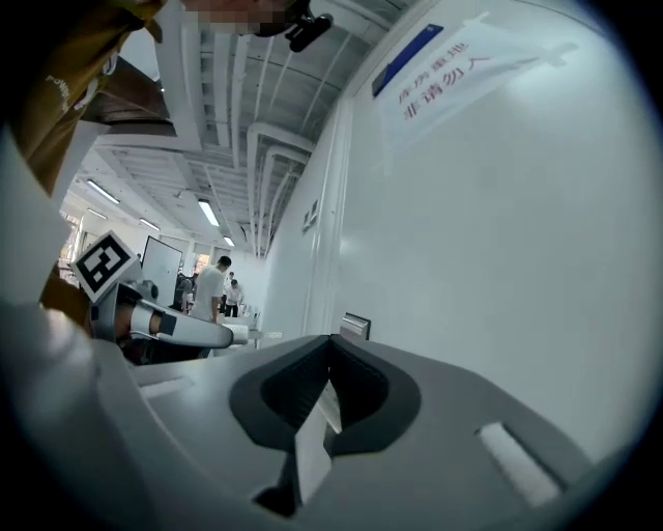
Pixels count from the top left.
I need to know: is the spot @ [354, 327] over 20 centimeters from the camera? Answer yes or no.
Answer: Yes
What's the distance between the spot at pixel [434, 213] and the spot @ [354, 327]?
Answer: Approx. 19.9 centimeters
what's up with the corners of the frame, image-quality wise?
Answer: dark fisheye vignetting
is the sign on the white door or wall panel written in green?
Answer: no, the writing is red
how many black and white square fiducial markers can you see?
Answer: There is one black and white marker.
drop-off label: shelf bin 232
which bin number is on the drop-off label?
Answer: The label says bin 232.
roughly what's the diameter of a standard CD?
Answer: about 12 cm
